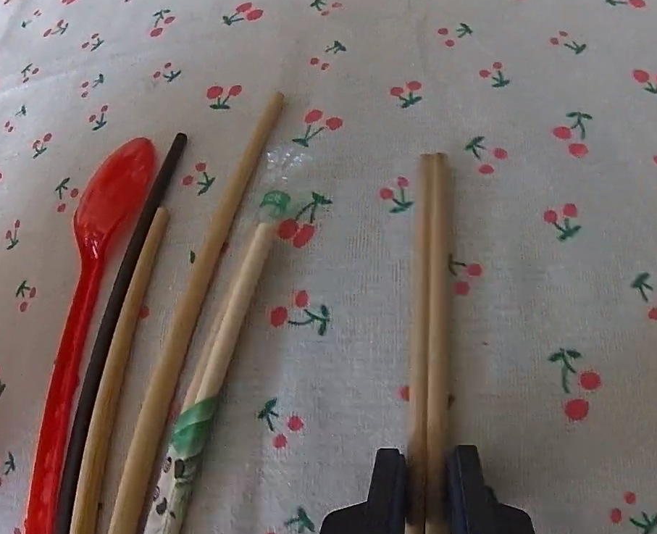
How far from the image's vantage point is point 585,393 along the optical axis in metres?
0.118

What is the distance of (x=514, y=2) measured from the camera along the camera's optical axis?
0.176 metres

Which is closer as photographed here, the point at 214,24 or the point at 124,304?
the point at 124,304

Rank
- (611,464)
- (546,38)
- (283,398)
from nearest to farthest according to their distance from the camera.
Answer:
(611,464), (283,398), (546,38)

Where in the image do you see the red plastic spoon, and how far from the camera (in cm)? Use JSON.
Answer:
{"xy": [72, 353], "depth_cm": 15.6}

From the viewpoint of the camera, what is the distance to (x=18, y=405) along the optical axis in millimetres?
157

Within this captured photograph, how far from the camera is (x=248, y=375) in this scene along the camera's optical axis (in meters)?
0.142

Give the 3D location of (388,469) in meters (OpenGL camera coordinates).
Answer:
(0.012, -0.043, -0.109)

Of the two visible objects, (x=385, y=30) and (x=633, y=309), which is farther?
(x=385, y=30)

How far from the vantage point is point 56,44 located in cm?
23.1

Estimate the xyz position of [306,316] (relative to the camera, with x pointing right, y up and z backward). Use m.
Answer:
(-0.006, -0.013, -0.144)

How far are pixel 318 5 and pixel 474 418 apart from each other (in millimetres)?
164

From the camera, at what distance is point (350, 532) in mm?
89

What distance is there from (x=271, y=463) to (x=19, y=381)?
10.0 centimetres

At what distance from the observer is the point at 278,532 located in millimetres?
123

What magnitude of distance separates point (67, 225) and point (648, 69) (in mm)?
213

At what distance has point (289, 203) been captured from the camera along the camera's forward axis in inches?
6.31

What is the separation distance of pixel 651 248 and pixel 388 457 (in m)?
0.091
